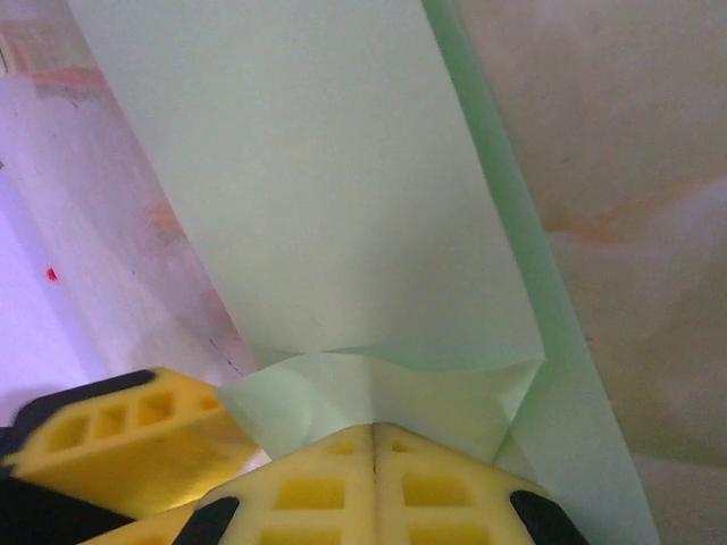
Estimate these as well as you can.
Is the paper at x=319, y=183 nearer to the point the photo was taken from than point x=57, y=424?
yes

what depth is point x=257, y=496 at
6 cm

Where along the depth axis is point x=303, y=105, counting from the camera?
7 cm

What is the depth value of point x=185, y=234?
14 cm

